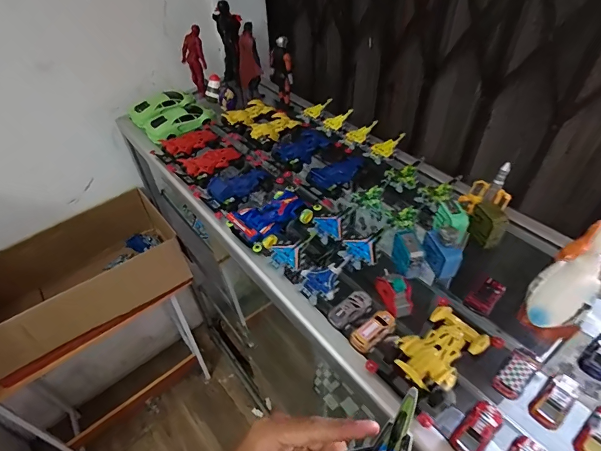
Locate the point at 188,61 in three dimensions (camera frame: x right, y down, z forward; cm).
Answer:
(-28.3, -41.1, 92.5)

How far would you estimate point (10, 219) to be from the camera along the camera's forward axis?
104.3 centimetres

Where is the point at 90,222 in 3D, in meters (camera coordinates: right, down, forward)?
(-0.643, -0.010, 1.104)

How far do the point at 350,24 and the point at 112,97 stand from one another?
0.689 meters

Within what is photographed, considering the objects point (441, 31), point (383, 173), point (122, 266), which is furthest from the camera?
point (122, 266)

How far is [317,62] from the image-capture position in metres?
1.120

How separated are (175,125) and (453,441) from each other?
0.758m

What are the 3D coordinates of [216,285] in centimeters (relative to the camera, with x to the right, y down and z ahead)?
(-34.2, 24.2, 149.1)

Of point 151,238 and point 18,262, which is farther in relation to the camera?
point 151,238

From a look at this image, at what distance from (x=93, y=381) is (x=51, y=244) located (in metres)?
0.730

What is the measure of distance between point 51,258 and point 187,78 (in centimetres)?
65.9

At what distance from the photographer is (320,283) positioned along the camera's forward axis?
1.727ft

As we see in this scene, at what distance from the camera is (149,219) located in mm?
1194

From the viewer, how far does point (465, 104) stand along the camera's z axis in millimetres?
882

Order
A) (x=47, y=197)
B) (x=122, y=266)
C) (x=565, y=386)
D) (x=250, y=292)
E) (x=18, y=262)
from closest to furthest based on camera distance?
(x=565, y=386) → (x=122, y=266) → (x=18, y=262) → (x=47, y=197) → (x=250, y=292)

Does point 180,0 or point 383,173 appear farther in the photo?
point 180,0

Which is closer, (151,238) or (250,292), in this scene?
(151,238)

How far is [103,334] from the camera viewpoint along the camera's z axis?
1.006 meters

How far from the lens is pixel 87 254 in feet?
3.672

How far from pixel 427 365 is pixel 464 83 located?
2.199 ft

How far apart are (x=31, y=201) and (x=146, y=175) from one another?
366 millimetres

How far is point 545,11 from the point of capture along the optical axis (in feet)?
2.191

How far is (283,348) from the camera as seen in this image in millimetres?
1619
